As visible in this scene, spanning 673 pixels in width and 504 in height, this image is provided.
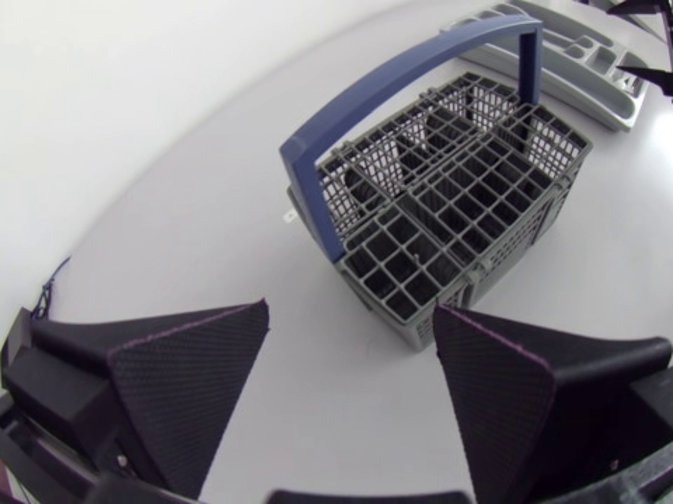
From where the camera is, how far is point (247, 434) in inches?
11.22

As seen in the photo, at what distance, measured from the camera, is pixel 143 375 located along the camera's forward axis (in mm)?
51

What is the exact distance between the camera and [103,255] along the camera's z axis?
0.502m

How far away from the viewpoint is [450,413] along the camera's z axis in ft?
0.796

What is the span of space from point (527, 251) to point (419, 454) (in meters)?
0.225

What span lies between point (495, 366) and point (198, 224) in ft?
1.496

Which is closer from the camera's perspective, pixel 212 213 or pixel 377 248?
pixel 377 248

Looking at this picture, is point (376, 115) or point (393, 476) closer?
point (393, 476)

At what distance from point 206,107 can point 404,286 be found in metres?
0.604

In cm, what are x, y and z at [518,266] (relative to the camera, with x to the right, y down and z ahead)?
(18.0, 1.7, 28.1)

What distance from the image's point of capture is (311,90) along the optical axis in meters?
0.523

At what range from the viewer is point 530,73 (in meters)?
0.191

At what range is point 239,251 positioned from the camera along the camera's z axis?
39.5 cm

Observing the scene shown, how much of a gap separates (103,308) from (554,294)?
25.48 inches

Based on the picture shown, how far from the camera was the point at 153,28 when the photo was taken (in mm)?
401

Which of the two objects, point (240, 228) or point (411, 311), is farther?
point (240, 228)

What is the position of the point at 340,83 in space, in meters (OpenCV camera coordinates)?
(0.001, -0.300, 0.510)
